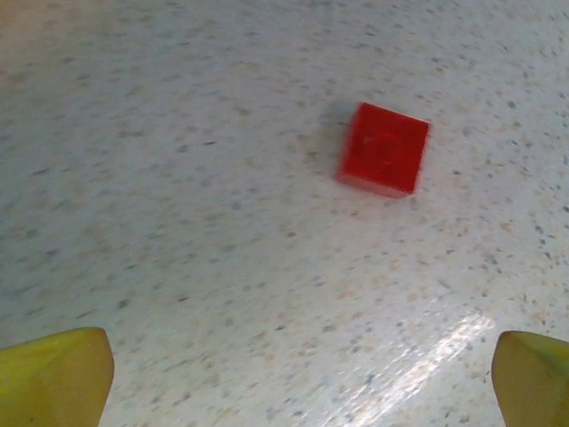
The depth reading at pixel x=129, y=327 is one hundred eighty-six millimetres.
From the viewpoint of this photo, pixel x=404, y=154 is one hundred eighty millimetres away.
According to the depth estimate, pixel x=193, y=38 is two hundred millimetres from the camera.
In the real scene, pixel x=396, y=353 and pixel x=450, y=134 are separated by one hundred five millimetres, point to point.
